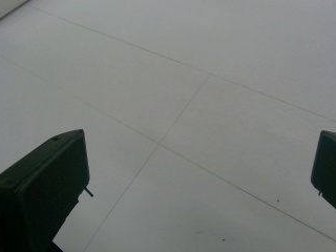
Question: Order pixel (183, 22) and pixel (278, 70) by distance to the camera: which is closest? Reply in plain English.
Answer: The nearer to the camera, of pixel (183, 22) and pixel (278, 70), is pixel (278, 70).

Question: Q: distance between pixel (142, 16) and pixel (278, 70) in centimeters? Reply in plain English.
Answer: Measured in 3D, the distance from pixel (142, 16) to pixel (278, 70) is 19.0 centimetres.

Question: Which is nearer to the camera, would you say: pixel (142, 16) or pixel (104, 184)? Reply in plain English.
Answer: From the camera's viewpoint, the closer of pixel (142, 16) and pixel (104, 184) is pixel (104, 184).

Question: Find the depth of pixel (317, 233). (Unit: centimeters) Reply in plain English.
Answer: The distance from the camera to pixel (317, 233) is 15.3 centimetres.

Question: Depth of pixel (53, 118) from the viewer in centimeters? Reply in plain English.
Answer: Seen from the camera, pixel (53, 118) lies at a depth of 24.2 centimetres.

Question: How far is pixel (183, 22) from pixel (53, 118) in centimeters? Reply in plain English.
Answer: Taking depth into account, pixel (183, 22) and pixel (53, 118) are 18.9 centimetres apart.

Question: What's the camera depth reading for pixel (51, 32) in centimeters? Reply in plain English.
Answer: Pixel (51, 32) appears at a camera distance of 31.8 centimetres.

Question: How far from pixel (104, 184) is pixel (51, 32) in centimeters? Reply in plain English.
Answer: The segment joining pixel (51, 32) and pixel (104, 184) has a length of 24.0 centimetres.

